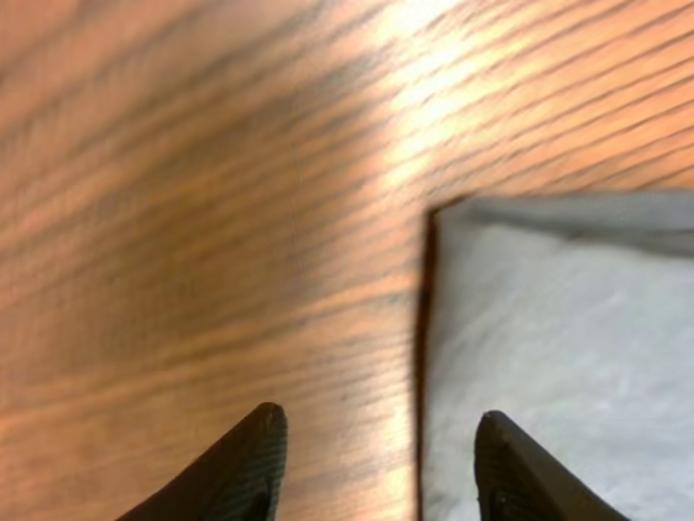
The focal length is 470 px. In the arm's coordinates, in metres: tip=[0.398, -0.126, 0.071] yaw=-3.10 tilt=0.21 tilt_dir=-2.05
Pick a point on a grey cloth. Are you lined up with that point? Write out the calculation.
Grey cloth: pixel (638, 310)
Going straight down, the gripper lands at: (360, 294)
Offset right in the picture ~ 0.111 m
Offset up in the picture ~ -0.010 m
Picture right, in the arm's axes = (cos(yaw), sin(yaw)) = (cos(-3.10), sin(-3.10)) = (-0.999, -0.042)
Picture up, in the arm's axes = (-sin(yaw), cos(yaw)) = (0.042, -0.999)
Move = offset right * picture right + offset up * picture up = 0.111 * (-0.999, -0.042) + (-0.010) * (0.042, -0.999) = (-0.111, 0.005) m
Goal = tip + move = (0.398, -0.126) + (-0.111, 0.005) = (0.287, -0.121) m
Distance to move = sqrt((-0.111)**2 + 0.005**2) = 0.111 m
Lined up (within 0.02 m)? 0.111 >= 0.02, so no
